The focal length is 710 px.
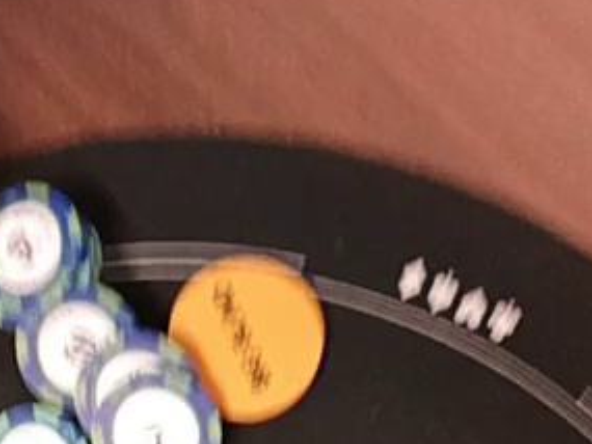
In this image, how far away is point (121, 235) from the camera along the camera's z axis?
234 mm

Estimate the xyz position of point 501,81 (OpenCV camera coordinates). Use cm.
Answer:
(7.7, -5.3, 25.4)

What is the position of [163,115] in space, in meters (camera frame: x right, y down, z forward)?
(-0.048, -0.039, 0.252)

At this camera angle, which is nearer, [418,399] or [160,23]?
[418,399]

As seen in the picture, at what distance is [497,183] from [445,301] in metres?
0.048

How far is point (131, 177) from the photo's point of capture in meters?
0.241

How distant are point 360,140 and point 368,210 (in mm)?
28

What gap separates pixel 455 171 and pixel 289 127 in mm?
60

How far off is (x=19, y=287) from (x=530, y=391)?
0.542 ft

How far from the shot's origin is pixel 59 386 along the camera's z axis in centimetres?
20.8

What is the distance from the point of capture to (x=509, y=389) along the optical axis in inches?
8.37

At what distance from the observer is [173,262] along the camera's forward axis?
0.230 meters

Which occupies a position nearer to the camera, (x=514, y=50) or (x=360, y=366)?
(x=360, y=366)

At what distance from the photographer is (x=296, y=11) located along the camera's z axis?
26.6 cm

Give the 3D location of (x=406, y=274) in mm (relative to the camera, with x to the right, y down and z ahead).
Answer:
(36, 17, 227)

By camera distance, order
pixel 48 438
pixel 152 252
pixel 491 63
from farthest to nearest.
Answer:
pixel 491 63 → pixel 152 252 → pixel 48 438

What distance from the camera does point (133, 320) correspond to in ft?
0.684

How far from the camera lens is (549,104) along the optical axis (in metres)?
0.250

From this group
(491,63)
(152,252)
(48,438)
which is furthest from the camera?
(491,63)

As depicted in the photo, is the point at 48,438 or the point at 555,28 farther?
the point at 555,28

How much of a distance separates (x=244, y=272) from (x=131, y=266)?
0.125 ft

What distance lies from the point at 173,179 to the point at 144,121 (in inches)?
1.08

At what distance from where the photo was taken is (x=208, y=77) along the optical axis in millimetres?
257
